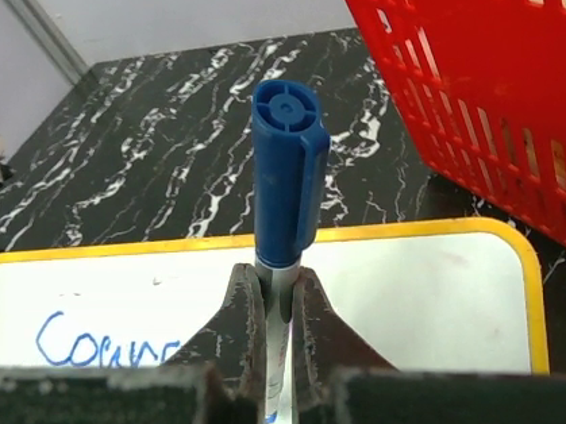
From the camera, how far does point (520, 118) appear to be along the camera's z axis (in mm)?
268

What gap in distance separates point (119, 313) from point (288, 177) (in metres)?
0.197

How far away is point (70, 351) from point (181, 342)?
73 millimetres

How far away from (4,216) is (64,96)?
0.284m

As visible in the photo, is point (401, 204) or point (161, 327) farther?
point (401, 204)

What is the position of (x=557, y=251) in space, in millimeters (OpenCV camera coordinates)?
(178, 26, 339)

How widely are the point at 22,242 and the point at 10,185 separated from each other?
137 mm

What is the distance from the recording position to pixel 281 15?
65.4 centimetres

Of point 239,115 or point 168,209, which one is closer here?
point 168,209

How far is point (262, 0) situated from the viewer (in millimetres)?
646

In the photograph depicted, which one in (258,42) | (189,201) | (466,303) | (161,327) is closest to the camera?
(466,303)

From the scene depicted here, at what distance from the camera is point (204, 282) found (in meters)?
0.242

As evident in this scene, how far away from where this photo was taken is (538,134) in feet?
0.869

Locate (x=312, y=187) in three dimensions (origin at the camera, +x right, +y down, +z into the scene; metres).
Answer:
(0.006, -0.005, 0.098)

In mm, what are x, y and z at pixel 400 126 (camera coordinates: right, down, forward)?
(106, -77, 478)

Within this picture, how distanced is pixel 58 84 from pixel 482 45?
0.755 m

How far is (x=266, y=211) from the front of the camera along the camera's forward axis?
0.103 m

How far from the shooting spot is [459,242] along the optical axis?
7.81 inches

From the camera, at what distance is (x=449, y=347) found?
197 millimetres

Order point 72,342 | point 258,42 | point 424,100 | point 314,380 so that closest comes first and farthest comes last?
point 314,380, point 72,342, point 424,100, point 258,42

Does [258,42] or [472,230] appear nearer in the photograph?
[472,230]

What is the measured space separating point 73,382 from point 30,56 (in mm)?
886

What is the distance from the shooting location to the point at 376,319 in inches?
8.21
